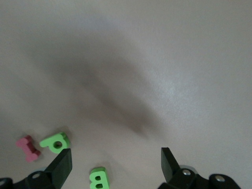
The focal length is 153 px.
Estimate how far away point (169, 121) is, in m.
0.192
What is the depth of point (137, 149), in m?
0.199
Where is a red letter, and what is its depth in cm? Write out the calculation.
Position in the image: (28, 149)
Endpoints: (22, 137), (35, 159)
Apparent size = √((35 - 22)² + (159 - 137)²) = 26 px
True size ≈ 3.3 cm
Depth = focal length × true size / apparent size = 153 × 3.3 / 26 = 19.4 cm
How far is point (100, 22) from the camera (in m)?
0.175
